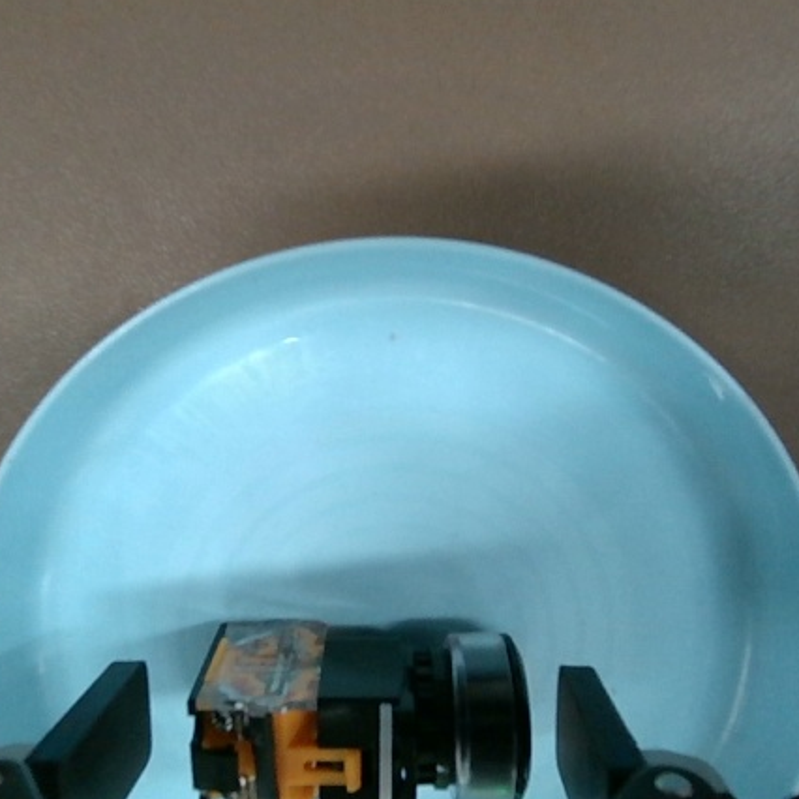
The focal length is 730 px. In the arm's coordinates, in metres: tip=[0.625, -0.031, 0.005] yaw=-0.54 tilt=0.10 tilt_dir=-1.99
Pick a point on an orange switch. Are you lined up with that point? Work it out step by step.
Orange switch: pixel (355, 721)
Where the gripper would land: (352, 708)
Gap right in the picture ≈ 0.001 m
Gap up in the picture ≈ 0.011 m
Picture right, in the arm's axes = (cos(yaw), sin(yaw)) = (cos(-0.54), sin(-0.54)) = (0.858, -0.514)
Picture up, in the arm's axes = (-sin(yaw), cos(yaw)) = (0.514, 0.858)
Move = gap right * picture right + gap up * picture up = 0.001 * (0.858, -0.514) + 0.011 * (0.514, 0.858) = (0.007, 0.009) m
Target = tip + move = (0.625, -0.031) + (0.007, 0.009) = (0.632, -0.022) m
Distance to move = sqrt(0.007^2 + 0.009^2) = 0.011 m
Lined up (within 0.02 m)? 0.011 < 0.02, so yes
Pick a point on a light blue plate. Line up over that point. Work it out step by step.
Light blue plate: pixel (394, 445)
Where the gripper would land: (352, 708)
Gap right in the picture ≈ 0.011 m
Gap up in the picture ≈ 0.060 m
Picture right, in the arm's axes = (cos(yaw), sin(yaw)) = (cos(-0.54), sin(-0.54)) = (0.858, -0.514)
Picture up, in the arm's axes = (-sin(yaw), cos(yaw)) = (0.514, 0.858)
Move = gap right * picture right + gap up * picture up = 0.011 * (0.858, -0.514) + 0.060 * (0.514, 0.858) = (0.040, 0.046) m
Target = tip + move = (0.625, -0.031) + (0.040, 0.046) = (0.665, 0.015) m
Distance to move = sqrt(0.040^2 + 0.046^2) = 0.061 m
Lined up to begin with (within 0.02 m)? 0.061 >= 0.02, so no
